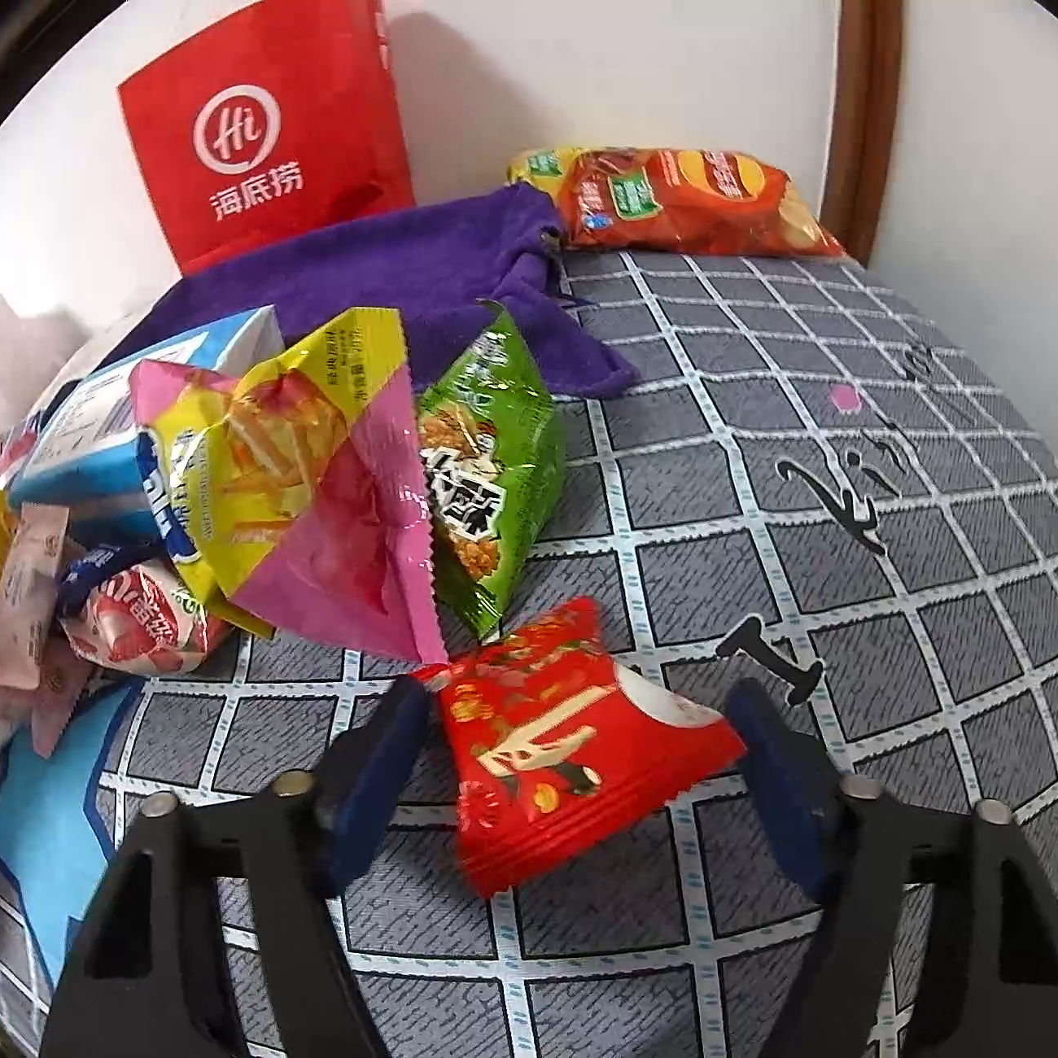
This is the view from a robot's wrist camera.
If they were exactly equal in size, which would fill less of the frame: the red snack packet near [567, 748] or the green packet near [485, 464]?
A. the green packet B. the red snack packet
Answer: A. the green packet
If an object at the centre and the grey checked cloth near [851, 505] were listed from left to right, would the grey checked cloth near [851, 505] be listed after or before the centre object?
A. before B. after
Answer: B. after
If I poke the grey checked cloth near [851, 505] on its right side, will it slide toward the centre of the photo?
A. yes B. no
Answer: A. yes
